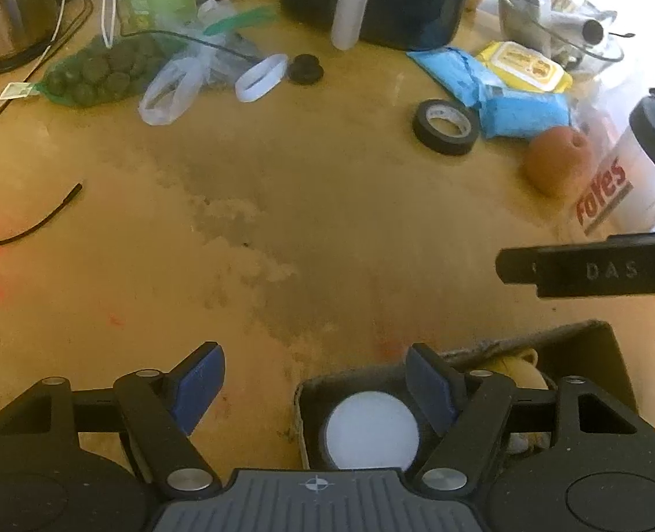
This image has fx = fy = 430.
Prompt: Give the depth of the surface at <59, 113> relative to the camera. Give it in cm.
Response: ~39.5 cm

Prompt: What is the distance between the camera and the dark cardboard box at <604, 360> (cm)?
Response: ~26.7 cm

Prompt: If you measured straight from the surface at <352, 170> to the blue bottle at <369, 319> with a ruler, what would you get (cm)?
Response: Not in this picture

